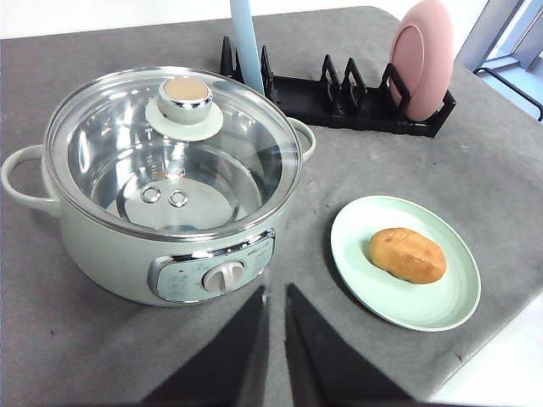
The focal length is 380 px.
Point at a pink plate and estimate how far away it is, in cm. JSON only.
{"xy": [424, 55], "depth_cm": 61.3}
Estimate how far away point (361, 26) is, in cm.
102.6
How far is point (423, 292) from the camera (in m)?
0.500
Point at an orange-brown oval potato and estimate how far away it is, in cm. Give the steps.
Position in the image: (407, 255)
Edge pixels: (396, 277), (420, 233)
Apparent size = sqrt((420 - 396)^2 + (277 - 233)^2) = 50 px
Physical size ≈ 6.5 cm
Distance from the camera = focal length * physical size / apparent size = 380 * 6.5 / 50 = 49.4 cm
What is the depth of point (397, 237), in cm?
48.7
